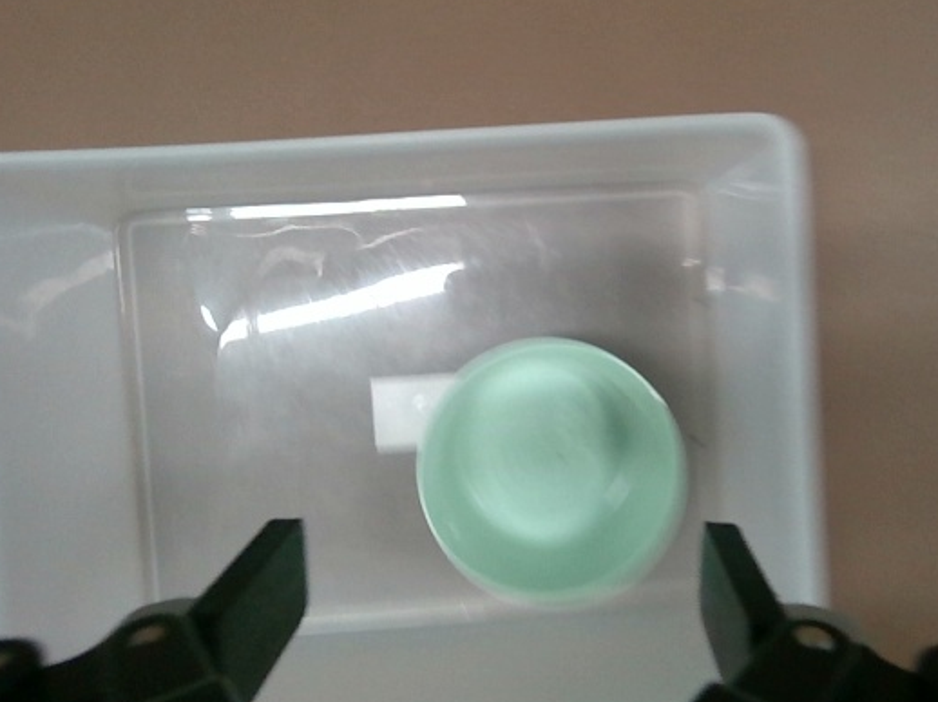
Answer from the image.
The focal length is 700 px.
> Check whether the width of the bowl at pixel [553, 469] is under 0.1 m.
No
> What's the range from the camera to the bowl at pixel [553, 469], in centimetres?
~36.7 cm
